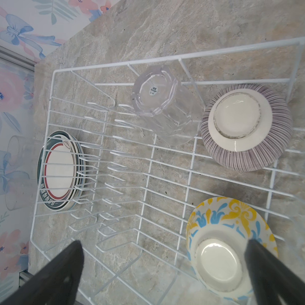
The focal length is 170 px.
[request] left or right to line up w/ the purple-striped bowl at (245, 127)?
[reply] right
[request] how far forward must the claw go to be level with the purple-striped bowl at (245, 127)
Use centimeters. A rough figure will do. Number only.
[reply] 11
